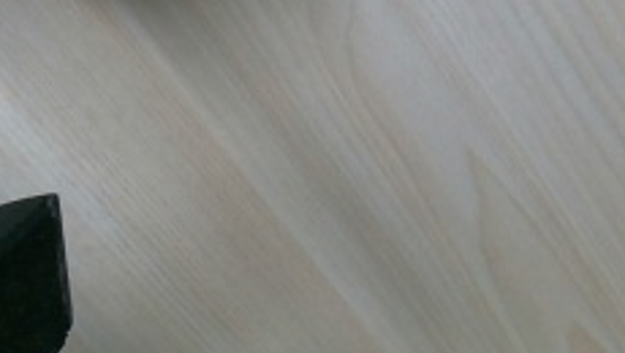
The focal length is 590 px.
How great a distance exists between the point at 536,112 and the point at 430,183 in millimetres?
47

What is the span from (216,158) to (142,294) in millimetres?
54

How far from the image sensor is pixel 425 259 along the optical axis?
22.1 centimetres

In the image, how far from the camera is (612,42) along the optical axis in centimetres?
21.8

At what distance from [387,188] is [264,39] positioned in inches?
2.67

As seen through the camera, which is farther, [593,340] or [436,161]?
[593,340]

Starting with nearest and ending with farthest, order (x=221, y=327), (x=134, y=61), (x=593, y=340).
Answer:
1. (x=134, y=61)
2. (x=221, y=327)
3. (x=593, y=340)

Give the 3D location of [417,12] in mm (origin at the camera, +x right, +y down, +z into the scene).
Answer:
(36, -57, 204)

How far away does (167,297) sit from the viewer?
0.207 meters

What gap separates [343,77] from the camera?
0.669 ft

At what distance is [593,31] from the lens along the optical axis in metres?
0.216

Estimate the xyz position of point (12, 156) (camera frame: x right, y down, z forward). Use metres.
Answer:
(-0.098, -0.007, 0.190)

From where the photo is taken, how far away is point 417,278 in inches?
8.72

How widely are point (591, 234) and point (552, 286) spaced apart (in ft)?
0.081

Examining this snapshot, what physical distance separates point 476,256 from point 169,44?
0.135 meters

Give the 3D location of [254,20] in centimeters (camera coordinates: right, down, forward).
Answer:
(-1.9, -5.2, 19.6)

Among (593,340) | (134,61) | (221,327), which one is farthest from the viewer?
(593,340)

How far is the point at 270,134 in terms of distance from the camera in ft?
0.666

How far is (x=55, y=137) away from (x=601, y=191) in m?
0.199

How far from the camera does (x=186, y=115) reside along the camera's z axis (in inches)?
7.76

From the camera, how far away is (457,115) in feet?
0.699

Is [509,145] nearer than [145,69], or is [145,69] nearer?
[145,69]

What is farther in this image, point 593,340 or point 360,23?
point 593,340
